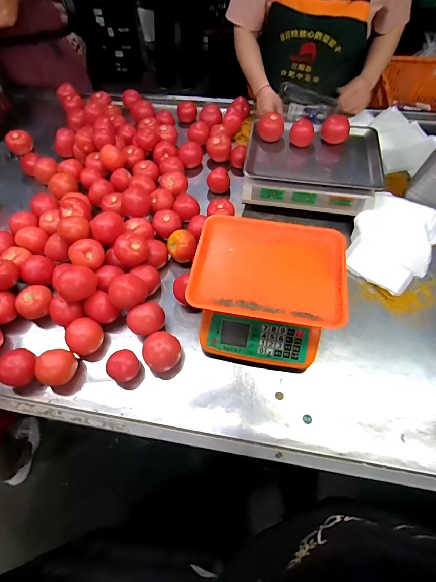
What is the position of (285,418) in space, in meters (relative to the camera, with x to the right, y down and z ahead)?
(0.129, 0.243, 0.587)

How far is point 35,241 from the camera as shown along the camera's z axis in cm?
75.0

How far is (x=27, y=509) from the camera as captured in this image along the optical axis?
1.232 meters

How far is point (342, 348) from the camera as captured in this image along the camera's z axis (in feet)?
2.174

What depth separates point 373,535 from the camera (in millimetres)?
299

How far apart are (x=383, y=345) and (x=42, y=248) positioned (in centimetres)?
82.9

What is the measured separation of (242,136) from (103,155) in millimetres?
468

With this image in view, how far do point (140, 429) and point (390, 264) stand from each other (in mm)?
655

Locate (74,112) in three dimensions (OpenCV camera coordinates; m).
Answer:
(-0.514, -0.639, 1.097)

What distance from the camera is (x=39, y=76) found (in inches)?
46.52

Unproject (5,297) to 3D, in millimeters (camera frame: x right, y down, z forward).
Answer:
(-465, 15, 673)

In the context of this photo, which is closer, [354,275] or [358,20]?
[354,275]

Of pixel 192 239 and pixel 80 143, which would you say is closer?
pixel 192 239

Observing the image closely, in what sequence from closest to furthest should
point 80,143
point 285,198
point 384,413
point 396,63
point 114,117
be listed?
point 384,413 < point 285,198 < point 80,143 < point 114,117 < point 396,63

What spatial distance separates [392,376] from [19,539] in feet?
4.814

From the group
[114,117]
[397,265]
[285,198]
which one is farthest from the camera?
[114,117]

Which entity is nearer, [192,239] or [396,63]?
[192,239]

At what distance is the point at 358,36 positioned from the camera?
0.909m

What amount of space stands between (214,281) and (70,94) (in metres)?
1.037

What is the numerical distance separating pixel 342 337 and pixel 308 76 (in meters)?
0.871

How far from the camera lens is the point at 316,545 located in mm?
335

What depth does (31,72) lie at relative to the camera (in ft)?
3.806

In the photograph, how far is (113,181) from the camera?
86.3cm
